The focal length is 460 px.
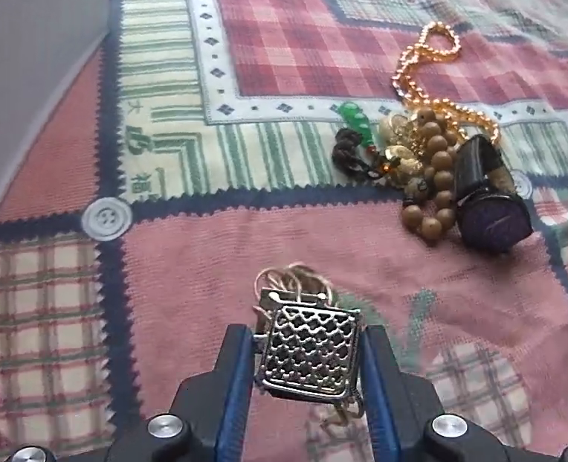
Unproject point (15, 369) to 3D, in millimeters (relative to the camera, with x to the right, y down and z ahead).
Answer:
(-109, 56, 157)

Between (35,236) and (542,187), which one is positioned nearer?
(35,236)

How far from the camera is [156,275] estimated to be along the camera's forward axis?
0.19 meters

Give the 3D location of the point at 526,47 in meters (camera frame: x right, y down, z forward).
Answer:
(0.233, -0.176, 0.374)

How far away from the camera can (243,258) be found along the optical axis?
0.21m

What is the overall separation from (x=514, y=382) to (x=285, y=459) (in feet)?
0.39

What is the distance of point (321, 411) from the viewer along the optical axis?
0.18 meters

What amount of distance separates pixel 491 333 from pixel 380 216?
0.08 meters

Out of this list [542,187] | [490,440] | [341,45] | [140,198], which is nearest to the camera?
[490,440]

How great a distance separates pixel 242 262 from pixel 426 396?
12.8 centimetres

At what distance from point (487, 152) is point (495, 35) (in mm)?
208

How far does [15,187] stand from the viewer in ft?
0.66

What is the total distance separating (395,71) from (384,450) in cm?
27.6

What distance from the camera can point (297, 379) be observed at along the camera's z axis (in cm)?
11.4

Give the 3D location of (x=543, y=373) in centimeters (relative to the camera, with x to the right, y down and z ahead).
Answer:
(13.3, 7.4, 20.2)

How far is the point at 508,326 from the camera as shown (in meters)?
0.21

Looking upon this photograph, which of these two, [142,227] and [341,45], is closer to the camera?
[142,227]

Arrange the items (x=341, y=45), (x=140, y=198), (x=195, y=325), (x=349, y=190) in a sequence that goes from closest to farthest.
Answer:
(x=195, y=325) < (x=140, y=198) < (x=349, y=190) < (x=341, y=45)

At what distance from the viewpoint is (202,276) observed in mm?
198

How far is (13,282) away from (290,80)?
0.20 metres

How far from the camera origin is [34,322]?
0.17m

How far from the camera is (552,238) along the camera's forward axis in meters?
0.25

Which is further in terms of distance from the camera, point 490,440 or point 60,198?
point 60,198
